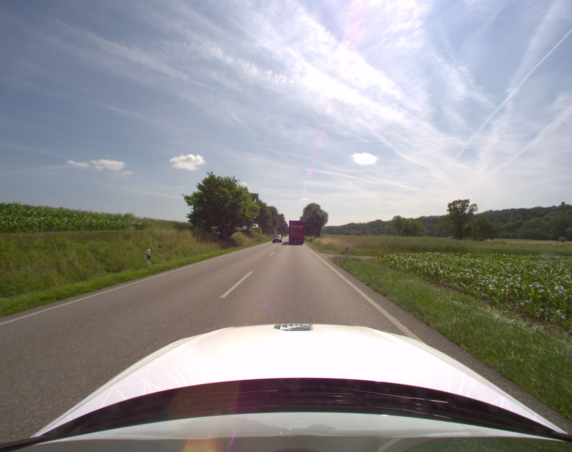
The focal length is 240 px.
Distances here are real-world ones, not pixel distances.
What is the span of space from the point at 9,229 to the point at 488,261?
22610mm

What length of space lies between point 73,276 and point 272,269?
7.58 metres

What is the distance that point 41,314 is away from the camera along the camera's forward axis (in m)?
4.87

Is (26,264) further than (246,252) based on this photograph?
No

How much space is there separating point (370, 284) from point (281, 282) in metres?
2.79

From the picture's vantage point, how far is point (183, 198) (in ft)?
101

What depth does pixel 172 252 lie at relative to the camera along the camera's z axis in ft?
56.2

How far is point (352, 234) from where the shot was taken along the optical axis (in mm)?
36893

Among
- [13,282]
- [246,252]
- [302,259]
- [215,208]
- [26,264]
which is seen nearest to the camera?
[13,282]

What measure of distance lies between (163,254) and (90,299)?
1092 centimetres

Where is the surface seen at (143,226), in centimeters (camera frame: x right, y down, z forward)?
(-1233, 5, 2088)

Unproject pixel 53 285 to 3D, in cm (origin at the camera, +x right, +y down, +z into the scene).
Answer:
(-740, 188, 765)

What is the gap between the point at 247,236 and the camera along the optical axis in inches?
1941

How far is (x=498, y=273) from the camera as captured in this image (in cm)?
846

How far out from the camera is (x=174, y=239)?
802 inches

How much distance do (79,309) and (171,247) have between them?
1321 centimetres

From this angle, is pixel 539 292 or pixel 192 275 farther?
pixel 192 275

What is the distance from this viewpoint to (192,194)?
31.6m

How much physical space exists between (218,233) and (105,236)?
24.1 metres

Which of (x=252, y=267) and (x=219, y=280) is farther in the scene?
(x=252, y=267)

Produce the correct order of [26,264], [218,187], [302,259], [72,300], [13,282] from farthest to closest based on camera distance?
[218,187]
[302,259]
[26,264]
[13,282]
[72,300]

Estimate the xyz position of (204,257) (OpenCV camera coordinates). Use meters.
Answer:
(-5.38, 2.07, 15.82)

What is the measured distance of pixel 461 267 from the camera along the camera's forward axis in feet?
32.9
